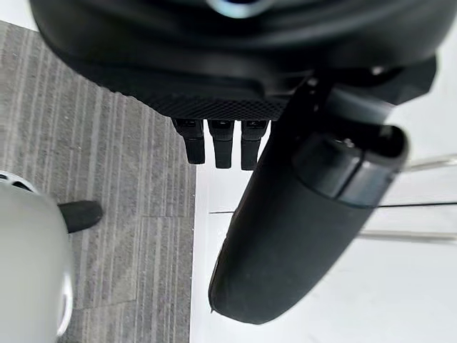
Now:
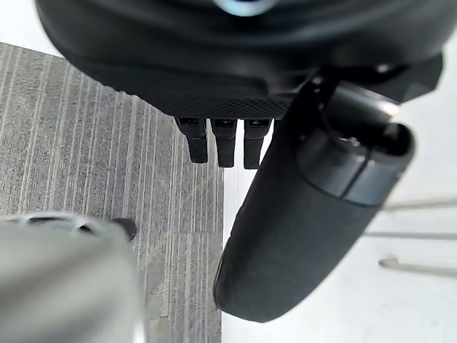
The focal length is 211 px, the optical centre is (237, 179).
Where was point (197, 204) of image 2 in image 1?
[168, 188]
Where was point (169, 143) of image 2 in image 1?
[138, 125]
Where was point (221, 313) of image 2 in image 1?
[191, 296]
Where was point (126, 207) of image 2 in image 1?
[91, 189]
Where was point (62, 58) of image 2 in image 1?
[23, 28]
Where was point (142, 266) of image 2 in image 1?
[108, 250]
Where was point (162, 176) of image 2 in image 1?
[130, 158]
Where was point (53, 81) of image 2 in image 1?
[9, 51]
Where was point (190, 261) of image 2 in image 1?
[160, 245]
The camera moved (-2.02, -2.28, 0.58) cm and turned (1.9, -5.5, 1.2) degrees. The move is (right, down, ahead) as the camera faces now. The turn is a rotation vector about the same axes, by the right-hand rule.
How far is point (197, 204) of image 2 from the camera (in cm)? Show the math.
In image 1: (168, 188)
Lens distortion: small
With the camera's turn undone = (168, 188) rotated by (-1.9, 5.5, -1.2) degrees = (190, 196)
Disparity in y = 196 - 204 = -8 px, too small to triangulate
Depth ~ 61.6 cm
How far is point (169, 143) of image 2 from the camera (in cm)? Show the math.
In image 1: (138, 125)
Lens distortion: small
With the camera's turn undone = (138, 125) rotated by (-1.9, 5.5, -1.2) degrees = (161, 136)
Disparity in x = 161 - 169 = -8 px, too small to triangulate
Depth ~ 61.3 cm
